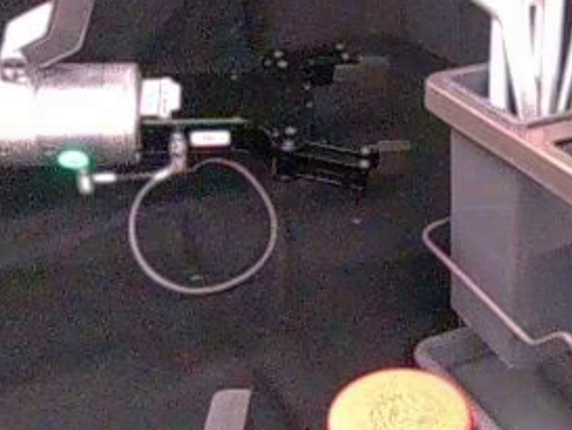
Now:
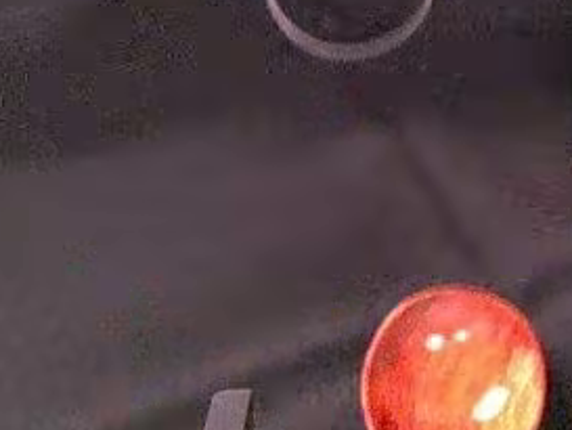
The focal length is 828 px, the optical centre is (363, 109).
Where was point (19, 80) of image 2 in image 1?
out of view
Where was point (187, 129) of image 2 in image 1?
[64, 370]
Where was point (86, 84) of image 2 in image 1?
out of view
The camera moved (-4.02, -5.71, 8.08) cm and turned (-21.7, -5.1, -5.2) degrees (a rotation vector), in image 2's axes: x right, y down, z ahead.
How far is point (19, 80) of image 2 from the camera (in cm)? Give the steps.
In image 1: out of view, so can't triangulate
Estimated depth ≈ 41.2 cm
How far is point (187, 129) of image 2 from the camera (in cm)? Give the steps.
In image 1: (64, 370)
Lens distortion: small
Without the rotation = (64, 370) rotated by (21.7, 5.1, 5.2) degrees = (148, 23)
Parallax in y = 23 − 129 = -106 px
Pixels from centre = 23 − 109 = -86 px
Depth = (focal length × move down − pixels from centre × move ahead) ÷ parallax = (828 × (-5.71) − (-86) × 8.08) ÷ (-106) = (-4727.88 − (-694.88)) ÷ (-106) = -4033 ÷ (-106) = 38.0 cm
